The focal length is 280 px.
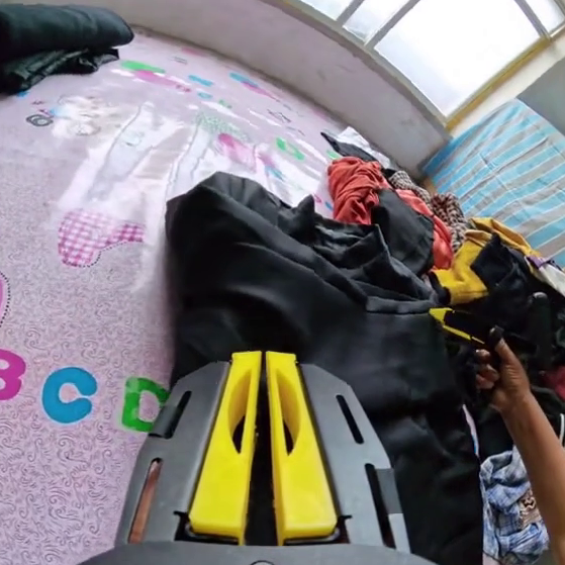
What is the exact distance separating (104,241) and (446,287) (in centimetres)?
84.5

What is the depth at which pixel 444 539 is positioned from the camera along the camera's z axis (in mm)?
274

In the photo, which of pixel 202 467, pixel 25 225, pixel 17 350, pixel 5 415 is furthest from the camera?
pixel 25 225

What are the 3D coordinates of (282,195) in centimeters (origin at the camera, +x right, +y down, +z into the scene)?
(0.2, -17.6, 57.4)

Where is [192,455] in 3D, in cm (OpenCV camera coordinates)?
(-2.4, 4.6, 6.5)

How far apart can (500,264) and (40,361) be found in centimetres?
107.0

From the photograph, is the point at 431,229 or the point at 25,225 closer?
the point at 25,225

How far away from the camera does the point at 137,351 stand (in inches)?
8.28

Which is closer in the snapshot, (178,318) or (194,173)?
(178,318)

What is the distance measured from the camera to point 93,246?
0.261 meters

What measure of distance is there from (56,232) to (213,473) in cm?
30.7

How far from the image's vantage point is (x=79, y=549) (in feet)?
0.307

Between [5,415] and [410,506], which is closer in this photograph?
[5,415]

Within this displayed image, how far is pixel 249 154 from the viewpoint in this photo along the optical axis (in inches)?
24.30

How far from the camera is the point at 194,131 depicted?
0.554 m

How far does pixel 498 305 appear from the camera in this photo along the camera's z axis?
2.365ft

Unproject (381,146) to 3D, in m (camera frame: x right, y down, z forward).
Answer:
(0.713, -1.012, 1.944)

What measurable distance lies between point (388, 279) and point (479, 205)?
142.4cm

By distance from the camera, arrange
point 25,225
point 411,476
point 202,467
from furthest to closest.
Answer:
point 411,476 → point 25,225 → point 202,467

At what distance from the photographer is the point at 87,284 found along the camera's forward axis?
0.231 m

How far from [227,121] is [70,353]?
69.2 cm

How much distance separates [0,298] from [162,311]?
15.6 centimetres

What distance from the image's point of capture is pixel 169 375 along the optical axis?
21.1 centimetres
